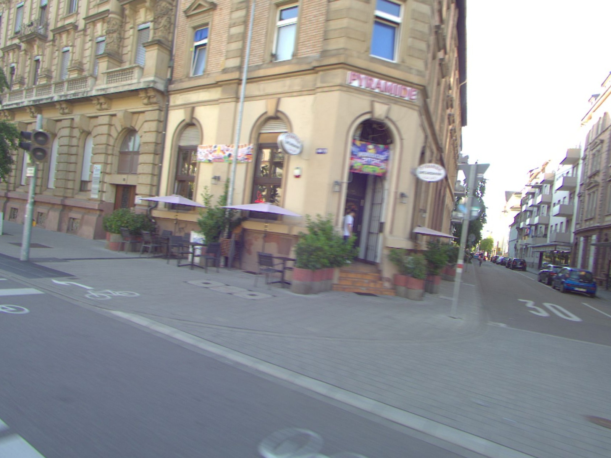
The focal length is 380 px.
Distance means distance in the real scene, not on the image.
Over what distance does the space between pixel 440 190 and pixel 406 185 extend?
38.7 ft

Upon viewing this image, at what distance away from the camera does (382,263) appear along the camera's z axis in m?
11.5

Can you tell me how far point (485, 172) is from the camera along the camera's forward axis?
9.03 metres

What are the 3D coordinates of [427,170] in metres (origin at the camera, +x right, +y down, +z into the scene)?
(4.13, -1.88, 12.65)

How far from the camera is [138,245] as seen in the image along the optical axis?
14.3m

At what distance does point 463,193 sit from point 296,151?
101 ft

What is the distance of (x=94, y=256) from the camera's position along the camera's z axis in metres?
12.1

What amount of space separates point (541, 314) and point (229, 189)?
10.9m

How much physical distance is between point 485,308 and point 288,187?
7.42m

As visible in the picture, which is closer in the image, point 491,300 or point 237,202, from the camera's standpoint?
point 237,202

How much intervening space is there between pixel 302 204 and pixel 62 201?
1419cm

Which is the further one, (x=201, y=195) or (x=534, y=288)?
(x=534, y=288)

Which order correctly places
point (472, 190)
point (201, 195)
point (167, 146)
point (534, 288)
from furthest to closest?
point (534, 288) → point (167, 146) → point (201, 195) → point (472, 190)

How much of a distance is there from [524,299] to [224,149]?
13459 mm

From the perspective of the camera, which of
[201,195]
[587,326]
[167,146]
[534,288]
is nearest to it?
[587,326]

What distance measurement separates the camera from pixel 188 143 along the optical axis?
1474cm

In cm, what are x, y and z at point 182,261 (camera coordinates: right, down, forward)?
(-425, 109, 1310)

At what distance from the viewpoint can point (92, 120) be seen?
60.0 ft

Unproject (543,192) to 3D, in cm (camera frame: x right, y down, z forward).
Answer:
(3563, -520, 5580)

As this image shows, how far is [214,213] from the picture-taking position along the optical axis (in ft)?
40.8

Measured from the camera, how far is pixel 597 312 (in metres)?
14.1

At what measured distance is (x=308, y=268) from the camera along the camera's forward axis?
9.41 m

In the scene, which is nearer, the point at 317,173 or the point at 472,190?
the point at 472,190
